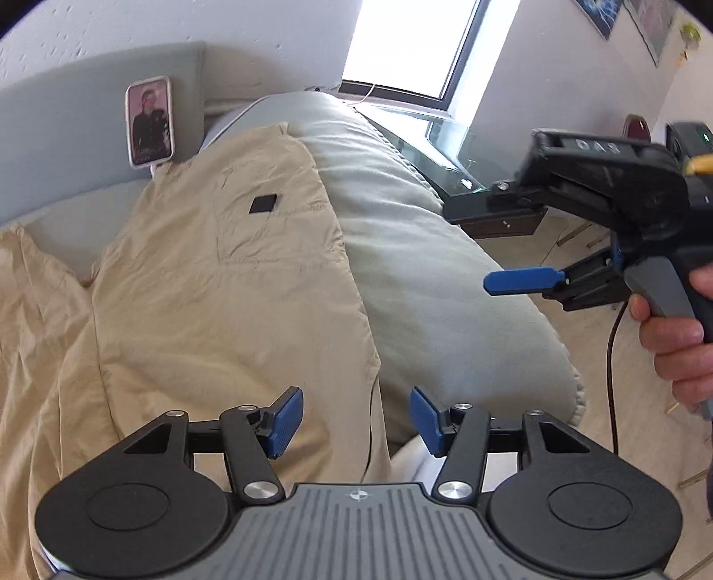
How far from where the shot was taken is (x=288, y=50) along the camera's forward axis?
55.6cm

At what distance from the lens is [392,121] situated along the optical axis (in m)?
0.752

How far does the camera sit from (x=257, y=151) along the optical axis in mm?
399

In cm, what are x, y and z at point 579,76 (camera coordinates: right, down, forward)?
(99.6, -106.7, 95.7)

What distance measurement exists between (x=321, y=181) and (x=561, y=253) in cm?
149.8

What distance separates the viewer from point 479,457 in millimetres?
70

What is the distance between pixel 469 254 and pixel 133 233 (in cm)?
39.9

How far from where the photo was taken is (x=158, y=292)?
29.1 cm

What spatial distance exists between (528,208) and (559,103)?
1497 millimetres

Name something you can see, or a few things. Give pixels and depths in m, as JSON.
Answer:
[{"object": "big grey cushion", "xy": [437, 277], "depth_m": 0.276}, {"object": "phone", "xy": [149, 121], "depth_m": 0.397}]

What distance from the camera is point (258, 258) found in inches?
11.75

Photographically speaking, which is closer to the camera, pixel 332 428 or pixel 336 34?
pixel 332 428

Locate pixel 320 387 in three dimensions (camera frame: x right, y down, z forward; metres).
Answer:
(-0.028, 0.053, 0.230)

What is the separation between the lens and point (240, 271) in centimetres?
29.9

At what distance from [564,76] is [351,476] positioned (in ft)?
5.239

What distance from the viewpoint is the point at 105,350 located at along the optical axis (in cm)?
21.7

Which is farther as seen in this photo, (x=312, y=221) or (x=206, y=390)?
(x=312, y=221)

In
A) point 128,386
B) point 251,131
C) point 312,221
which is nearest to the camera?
point 128,386
